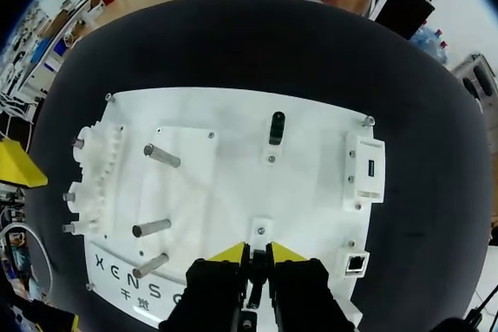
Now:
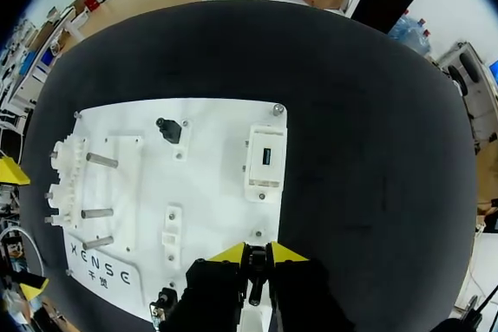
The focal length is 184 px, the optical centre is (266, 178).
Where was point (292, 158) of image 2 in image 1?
hidden
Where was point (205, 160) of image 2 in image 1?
[301, 167]
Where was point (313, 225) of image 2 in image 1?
[389, 233]
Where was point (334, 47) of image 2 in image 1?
[395, 64]
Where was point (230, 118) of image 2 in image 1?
[324, 123]
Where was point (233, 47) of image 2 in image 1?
[310, 48]
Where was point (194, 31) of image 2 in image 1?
[261, 23]
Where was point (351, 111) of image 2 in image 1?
[415, 128]
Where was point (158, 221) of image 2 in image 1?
[239, 235]
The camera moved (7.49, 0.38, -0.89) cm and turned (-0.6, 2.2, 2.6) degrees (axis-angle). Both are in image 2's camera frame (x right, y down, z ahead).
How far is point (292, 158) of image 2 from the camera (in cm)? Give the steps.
Same point in image 1: hidden, so can't triangulate
Depth ≈ 16.3 cm
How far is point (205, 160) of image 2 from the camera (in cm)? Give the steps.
Same point in image 1: (301, 167)
Lens distortion: small
Corrected for the turn = (301, 167) rotated by (0.6, -2.2, -2.6) degrees = (293, 164)
Parallax in x = 293 - 205 = 88 px
Pixels from centre = 293 - 266 = 27 px
Depth = (focal length × move right - pixels from centre × move ahead) / parallax = (184 × 7.49 - 27 × (-0.89)) / 88 = (1378.16 - (-24.03)) / 88 = 1402.19 / 88 = 15.9 cm
